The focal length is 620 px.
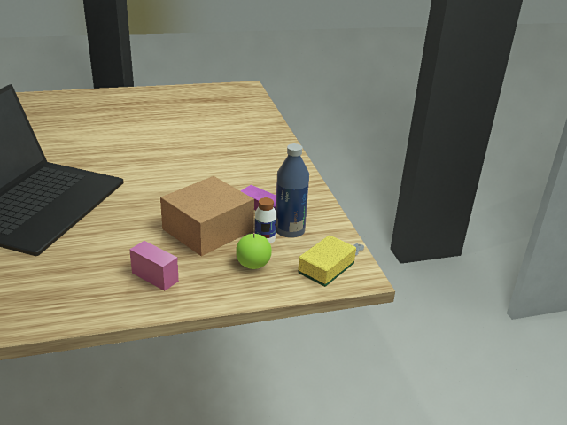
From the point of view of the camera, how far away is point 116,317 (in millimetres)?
1065

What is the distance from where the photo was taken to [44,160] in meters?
1.496

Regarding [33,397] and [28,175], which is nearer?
[28,175]

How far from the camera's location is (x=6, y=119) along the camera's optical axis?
1.399 m

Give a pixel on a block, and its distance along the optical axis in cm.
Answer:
[154, 265], 111.4 cm

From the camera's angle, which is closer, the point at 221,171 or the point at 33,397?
the point at 221,171

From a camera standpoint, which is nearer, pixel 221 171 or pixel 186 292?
pixel 186 292

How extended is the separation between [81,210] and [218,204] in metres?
0.312

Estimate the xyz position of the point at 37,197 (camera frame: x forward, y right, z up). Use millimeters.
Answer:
(1361, -537, 34)

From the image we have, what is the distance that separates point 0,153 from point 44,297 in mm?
442

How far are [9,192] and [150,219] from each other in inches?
12.82

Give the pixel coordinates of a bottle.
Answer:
[291, 194]

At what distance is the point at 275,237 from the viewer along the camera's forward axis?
1.291 meters

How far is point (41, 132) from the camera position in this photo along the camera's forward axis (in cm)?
166.5

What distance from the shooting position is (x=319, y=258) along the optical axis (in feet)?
3.829

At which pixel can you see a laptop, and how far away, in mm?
(1, 177), 1375 mm

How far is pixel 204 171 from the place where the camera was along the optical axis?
1522 millimetres

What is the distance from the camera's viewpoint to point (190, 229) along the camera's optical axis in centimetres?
121.5

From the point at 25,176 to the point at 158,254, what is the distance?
1.650 ft

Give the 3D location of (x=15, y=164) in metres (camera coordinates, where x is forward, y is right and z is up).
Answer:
(1.413, -0.607, 0.109)

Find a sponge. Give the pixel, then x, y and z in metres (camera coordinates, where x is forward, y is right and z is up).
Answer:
(326, 260), at (1.163, 0.081, -0.091)
